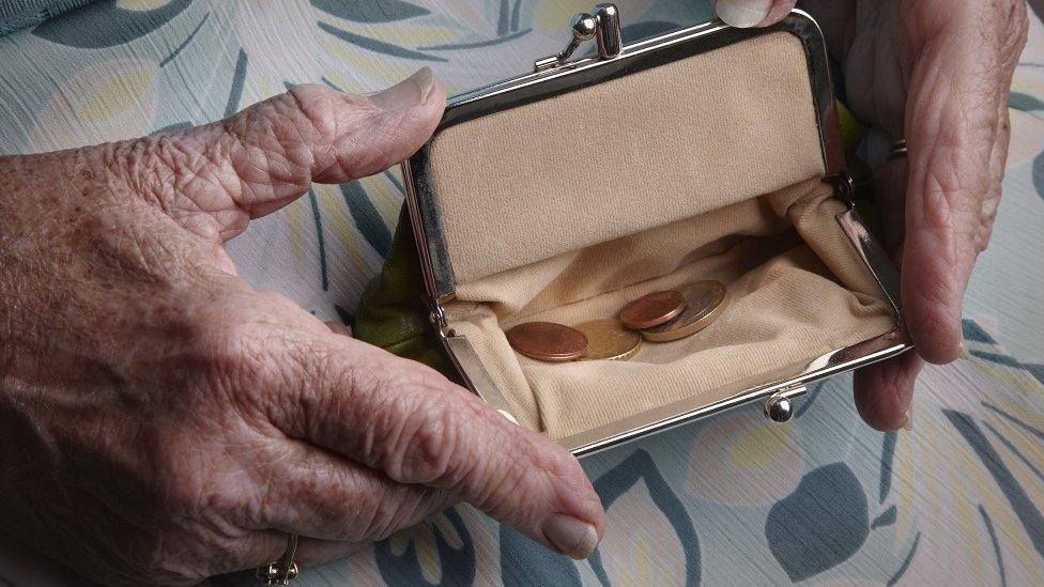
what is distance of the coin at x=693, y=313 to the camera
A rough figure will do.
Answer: 37 centimetres.
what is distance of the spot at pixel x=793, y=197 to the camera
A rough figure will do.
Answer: 37 centimetres.
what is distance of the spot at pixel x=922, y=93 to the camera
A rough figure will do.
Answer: 37 centimetres.
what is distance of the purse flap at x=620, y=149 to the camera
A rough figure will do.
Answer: 35 centimetres.
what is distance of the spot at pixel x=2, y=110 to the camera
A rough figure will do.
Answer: 38 centimetres.
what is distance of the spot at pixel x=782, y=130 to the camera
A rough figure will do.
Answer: 36 centimetres.
